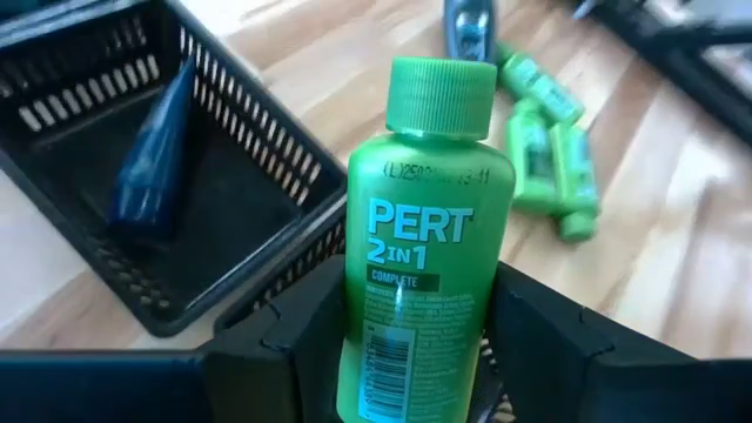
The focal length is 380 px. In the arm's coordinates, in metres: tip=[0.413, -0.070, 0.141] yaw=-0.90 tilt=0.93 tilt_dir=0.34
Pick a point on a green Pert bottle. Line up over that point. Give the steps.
Green Pert bottle: at (431, 180)
Spot straight below the gripper: (413, 281)
Gap right in the image ≈ -0.014 m, ignoring height (the point only appears right of the landing spot because of the viewpoint)
Gap up in the image ≈ 0.008 m
Image right, in the arm's axes = (cos(yaw), sin(yaw)) = (cos(-0.90), sin(-0.90)) = (0.622, -0.783)
Image up, in the arm's axes = (-sin(yaw), cos(yaw)) = (0.783, 0.622)
Move = gap right × image right + gap up × image up = -0.014 × (0.622, -0.783) + 0.008 × (0.783, 0.622) = (-0.002, 0.016) m
Goal = tip + move = (0.413, -0.070) + (-0.002, 0.016) = (0.411, -0.054) m
Length of the move = √((-0.002)² + 0.016²) = 0.016 m
Lined up to begin with (within 0.02 m)? 0.016 < 0.02, so yes
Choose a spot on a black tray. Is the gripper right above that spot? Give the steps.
Black tray: at (89, 62)
Spot straight below the gripper: (413, 281)
Gap right in the image ≈ -0.142 m
Gap up in the image ≈ 0.137 m
Image right, in the arm's axes = (cos(yaw), sin(yaw)) = (cos(-0.90), sin(-0.90)) = (0.622, -0.783)
Image up, in the arm's axes = (-sin(yaw), cos(yaw)) = (0.783, 0.622)
Move = gap right × image right + gap up × image up = -0.142 × (0.622, -0.783) + 0.137 × (0.783, 0.622) = (0.019, 0.196) m
Goal = tip + move = (0.413, -0.070) + (0.019, 0.196) = (0.432, 0.126) m
Length of the move = √(0.019² + 0.196²) = 0.197 m
Lined up (within 0.02 m)? 0.197 ≥ 0.02, so no
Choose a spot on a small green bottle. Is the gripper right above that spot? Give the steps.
Small green bottle: at (578, 207)
Spot straight below the gripper: (413, 281)
Gap right in the image ≈ 0.189 m
Gap up in the image ≈ 0.111 m
Image right, in the arm's axes = (cos(yaw), sin(yaw)) = (cos(-0.90), sin(-0.90)) = (0.622, -0.783)
Image up, in the arm's axes = (-sin(yaw), cos(yaw)) = (0.783, 0.622)
Move = gap right × image right + gap up × image up = 0.189 × (0.622, -0.783) + 0.111 × (0.783, 0.622) = (0.204, -0.079) m
Goal = tip + move = (0.413, -0.070) + (0.204, -0.079) = (0.617, -0.149) m
Length of the move = √(0.204² + (-0.079)²) = 0.219 m
Lined up (within 0.02 m)? 0.219 ≥ 0.02, so no
